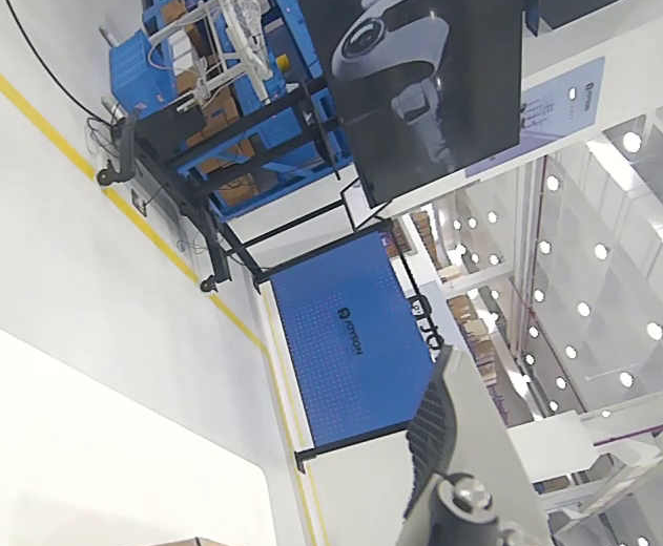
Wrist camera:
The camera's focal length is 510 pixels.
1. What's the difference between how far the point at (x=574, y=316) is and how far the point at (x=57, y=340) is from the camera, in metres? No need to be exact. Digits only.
5.2
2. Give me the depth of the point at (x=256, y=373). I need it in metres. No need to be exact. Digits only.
3.2
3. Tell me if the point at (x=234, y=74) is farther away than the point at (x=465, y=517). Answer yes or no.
yes
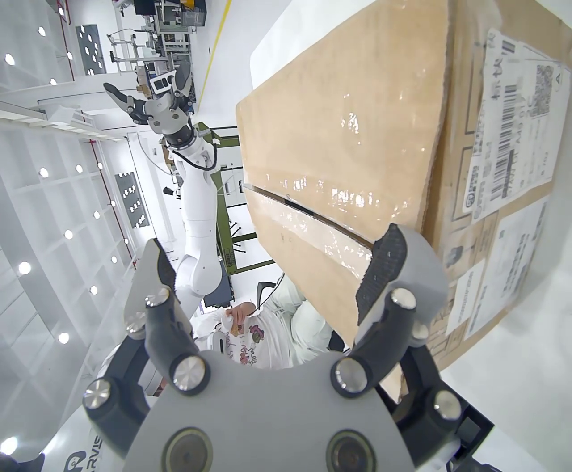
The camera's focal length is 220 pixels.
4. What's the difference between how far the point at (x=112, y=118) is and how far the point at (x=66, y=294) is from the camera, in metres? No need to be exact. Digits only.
1.6
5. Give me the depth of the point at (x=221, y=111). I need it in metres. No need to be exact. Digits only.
3.6
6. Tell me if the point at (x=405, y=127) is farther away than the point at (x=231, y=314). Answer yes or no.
no
